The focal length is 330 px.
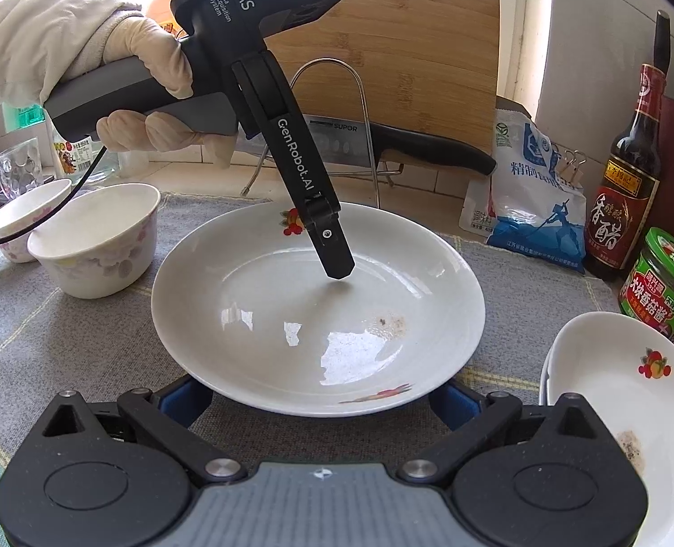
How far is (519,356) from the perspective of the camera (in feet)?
0.620

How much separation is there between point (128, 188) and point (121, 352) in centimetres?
14.5

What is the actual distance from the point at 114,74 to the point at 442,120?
288 mm

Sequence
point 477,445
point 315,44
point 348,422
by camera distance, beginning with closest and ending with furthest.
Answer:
point 477,445, point 348,422, point 315,44

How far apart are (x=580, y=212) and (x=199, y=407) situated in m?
0.365

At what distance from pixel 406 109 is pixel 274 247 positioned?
8.19 inches

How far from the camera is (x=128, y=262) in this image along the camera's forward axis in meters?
0.190

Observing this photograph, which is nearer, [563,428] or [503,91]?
[563,428]

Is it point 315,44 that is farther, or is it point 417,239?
point 315,44

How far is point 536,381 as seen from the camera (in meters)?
0.172

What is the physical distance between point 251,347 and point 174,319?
3.9 cm

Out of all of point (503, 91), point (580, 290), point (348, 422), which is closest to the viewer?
point (348, 422)

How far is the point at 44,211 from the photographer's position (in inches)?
8.09

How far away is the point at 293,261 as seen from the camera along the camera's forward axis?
20.2 cm

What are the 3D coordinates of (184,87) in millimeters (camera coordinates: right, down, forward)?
(-75, -95, 137)

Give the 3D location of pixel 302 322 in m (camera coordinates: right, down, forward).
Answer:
(-0.017, 0.025, 0.169)

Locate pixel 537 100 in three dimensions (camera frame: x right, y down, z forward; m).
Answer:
(0.242, -0.211, 0.308)

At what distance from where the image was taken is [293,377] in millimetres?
143

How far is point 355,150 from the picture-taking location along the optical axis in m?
0.314

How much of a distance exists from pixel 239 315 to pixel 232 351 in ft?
0.081

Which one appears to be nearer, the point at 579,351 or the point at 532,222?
the point at 579,351

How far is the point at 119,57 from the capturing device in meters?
0.130

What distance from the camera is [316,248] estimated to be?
17.5 cm
